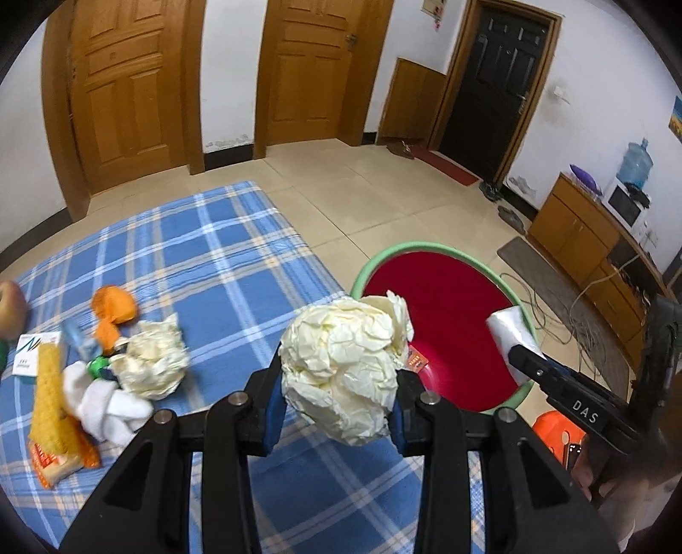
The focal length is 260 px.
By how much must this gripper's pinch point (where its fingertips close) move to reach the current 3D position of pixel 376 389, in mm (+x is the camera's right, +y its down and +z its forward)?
(13, 1, -48)

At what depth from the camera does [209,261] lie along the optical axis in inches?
9.74

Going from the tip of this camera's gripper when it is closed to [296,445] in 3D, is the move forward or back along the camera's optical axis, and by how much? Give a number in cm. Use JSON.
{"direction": "forward", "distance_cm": 2.2}

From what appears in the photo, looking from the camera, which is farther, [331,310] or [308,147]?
[308,147]

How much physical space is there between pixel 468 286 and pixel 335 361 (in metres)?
0.343

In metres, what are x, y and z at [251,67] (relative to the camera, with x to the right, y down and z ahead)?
(-0.517, -1.275, 1.104)

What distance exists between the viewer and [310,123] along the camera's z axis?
6.171ft

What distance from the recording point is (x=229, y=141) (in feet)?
4.651

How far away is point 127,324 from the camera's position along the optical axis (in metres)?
0.180

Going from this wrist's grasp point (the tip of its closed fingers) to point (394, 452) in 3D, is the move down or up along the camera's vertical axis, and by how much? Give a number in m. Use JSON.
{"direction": "down", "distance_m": 0.088}

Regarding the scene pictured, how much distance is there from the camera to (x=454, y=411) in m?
0.067

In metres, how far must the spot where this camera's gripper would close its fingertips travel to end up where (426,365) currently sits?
0.400

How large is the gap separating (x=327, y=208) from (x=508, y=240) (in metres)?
1.221

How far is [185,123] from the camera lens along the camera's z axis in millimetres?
1205

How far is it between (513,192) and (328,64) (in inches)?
76.55

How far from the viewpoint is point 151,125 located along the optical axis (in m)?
1.126

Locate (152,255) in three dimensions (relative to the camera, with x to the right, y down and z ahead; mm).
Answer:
(-208, -30, 240)

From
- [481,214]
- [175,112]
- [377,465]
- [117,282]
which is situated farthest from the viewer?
[481,214]

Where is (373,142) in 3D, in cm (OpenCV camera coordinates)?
(32.8, -128.7, 217.4)

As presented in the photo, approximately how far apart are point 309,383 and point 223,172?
171.6cm

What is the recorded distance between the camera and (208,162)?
1.421 metres

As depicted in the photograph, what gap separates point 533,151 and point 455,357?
225.1cm

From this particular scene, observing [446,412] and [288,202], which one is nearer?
[446,412]

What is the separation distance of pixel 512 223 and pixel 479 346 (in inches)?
69.25

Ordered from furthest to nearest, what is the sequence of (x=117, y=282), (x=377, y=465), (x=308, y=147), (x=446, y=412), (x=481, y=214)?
(x=308, y=147)
(x=481, y=214)
(x=117, y=282)
(x=377, y=465)
(x=446, y=412)

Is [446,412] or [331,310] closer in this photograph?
[446,412]

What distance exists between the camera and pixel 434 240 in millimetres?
1308
